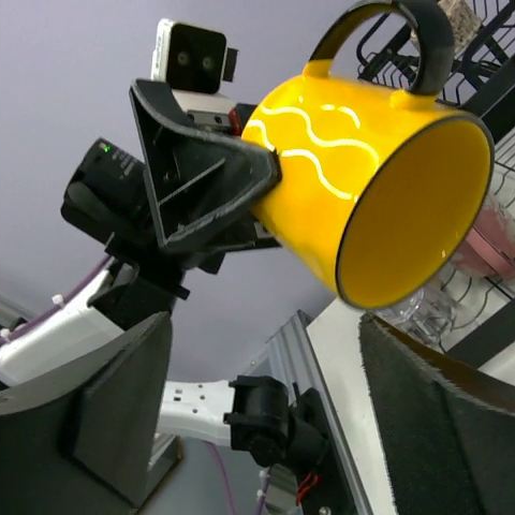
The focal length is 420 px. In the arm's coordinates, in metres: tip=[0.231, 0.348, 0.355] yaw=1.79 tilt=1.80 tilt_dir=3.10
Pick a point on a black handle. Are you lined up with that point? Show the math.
Black handle: at (424, 20)
Going straight down, the gripper lands: right of the image
Offset right in the image ≈ 0.100 m (as if seen from straight overhead; perspective puts the point's pixel left of the landing spot)
Offset up in the image ≈ 0.030 m
Image right, in the arm's axes = (cos(yaw), sin(yaw)) = (cos(1.79), sin(1.79)) = (-0.217, 0.976)
Image up, in the arm's axes = (-sin(yaw), cos(yaw)) = (-0.976, -0.217)
Move = offset right × image right + offset up × image up = 0.100 × (-0.217, 0.976) + 0.030 × (-0.976, -0.217) = (-0.051, 0.091) m
New position = tip + move = (0.231, 0.348) + (-0.051, 0.091) = (0.180, 0.439) m
Distance to move = √((-0.051)² + 0.091²) = 0.104 m
Lined up (within 0.02 m)? 0.104 ≥ 0.02, so no
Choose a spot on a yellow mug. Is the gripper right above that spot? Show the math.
Yellow mug: at (385, 166)
Going straight down, the gripper lands: right of the image
Offset right in the image ≈ 0.063 m (as if seen from straight overhead; perspective puts the point's pixel left of the landing spot)
Offset up in the image ≈ 0.016 m
Image right, in the arm's axes = (cos(yaw), sin(yaw)) = (cos(1.79), sin(1.79)) = (-0.217, 0.976)
Image up, in the arm's axes = (-sin(yaw), cos(yaw)) = (-0.976, -0.217)
Move = offset right × image right + offset up × image up = 0.063 × (-0.217, 0.976) + 0.016 × (-0.976, -0.217) = (-0.029, 0.058) m
New position = tip + move = (0.231, 0.348) + (-0.029, 0.058) = (0.202, 0.406) m
Distance to move = √((-0.029)² + 0.058²) = 0.065 m
Lined up (within 0.02 m)? 0.065 ≥ 0.02, so no
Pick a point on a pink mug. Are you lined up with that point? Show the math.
Pink mug: at (490, 247)
Going straight down, the gripper lands: right of the image
Offset right in the image ≈ 0.073 m (as if seen from straight overhead; perspective puts the point's pixel left of the landing spot)
Offset up in the image ≈ 0.246 m
Image right, in the arm's axes = (cos(yaw), sin(yaw)) = (cos(1.79), sin(1.79)) = (-0.217, 0.976)
Image up, in the arm's axes = (-sin(yaw), cos(yaw)) = (-0.976, -0.217)
Move = offset right × image right + offset up × image up = 0.073 × (-0.217, 0.976) + 0.246 × (-0.976, -0.217) = (-0.256, 0.018) m
New position = tip + move = (0.231, 0.348) + (-0.256, 0.018) = (-0.025, 0.366) m
Distance to move = √((-0.256)² + 0.018²) = 0.257 m
Lined up (within 0.02 m)? 0.257 ≥ 0.02, so no
